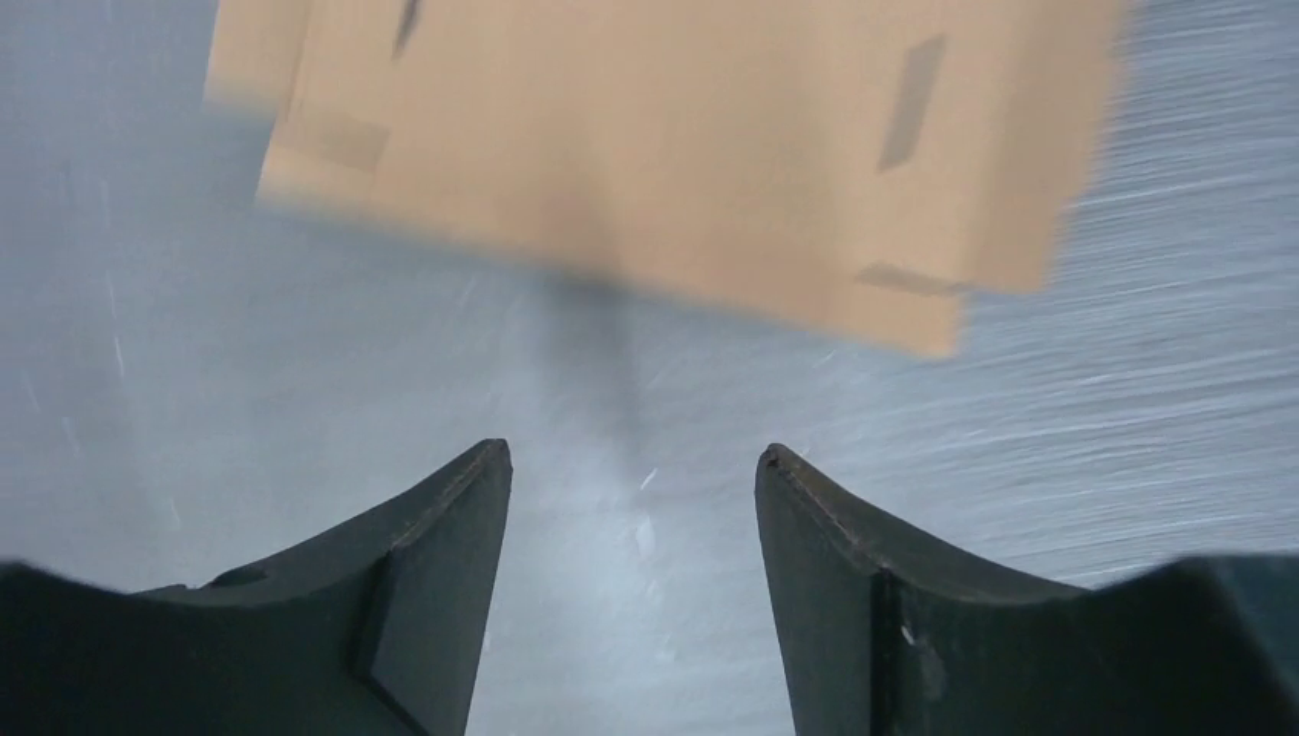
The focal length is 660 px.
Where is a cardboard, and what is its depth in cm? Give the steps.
Pixel: (804, 161)
Edge pixels: (264, 177), (1085, 177)
Apparent size = 1085 − 264 = 821 px
Physical size ≈ 32.9 cm
Distance from the camera = focal length × physical size ÷ apparent size = 660 × 32.9 ÷ 821 = 26.4 cm
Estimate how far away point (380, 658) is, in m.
0.076
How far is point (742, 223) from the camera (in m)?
0.262
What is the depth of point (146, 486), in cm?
28.2
